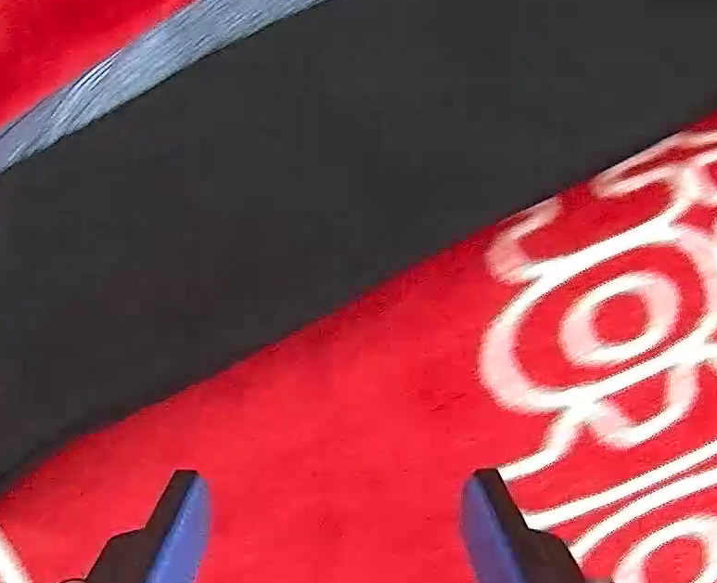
Operator: Report the depth value at point column 456, row 215. In cm, please. Format: JSON
Robot: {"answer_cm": 19}
Operator: Pick the nearer of the pants at column 256, row 189 and point column 171, row 557. Format: JSON
Robot: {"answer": "point column 171, row 557"}
Operator: Is point column 428, row 413 less than 8 cm away from where the picture was taken? Format: JSON
Robot: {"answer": false}
Operator: Point column 257, row 318 closer than 10 cm to the lens? Format: JSON
Robot: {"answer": false}
Operator: Relative to the camera, is point column 615, row 456 farther off than point column 620, row 161? Format: JSON
Robot: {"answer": false}
Operator: Where along the depth axis is point column 153, row 287, counting from the camera in cm? Format: JSON
Robot: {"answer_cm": 21}
